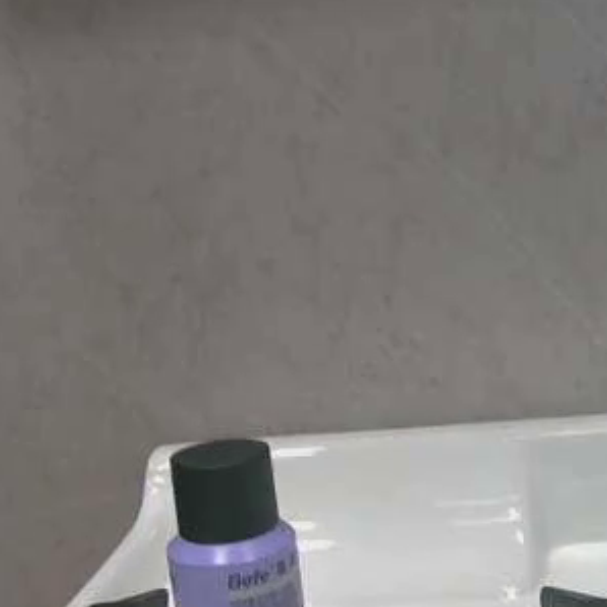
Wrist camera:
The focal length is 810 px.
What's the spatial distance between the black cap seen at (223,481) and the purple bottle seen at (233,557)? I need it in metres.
Best guess: 0.024 metres.

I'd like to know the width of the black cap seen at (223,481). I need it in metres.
0.032 metres

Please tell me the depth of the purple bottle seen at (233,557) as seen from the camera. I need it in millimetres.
Close to 258 millimetres.

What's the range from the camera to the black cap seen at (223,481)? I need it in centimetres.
About 25.9 centimetres.

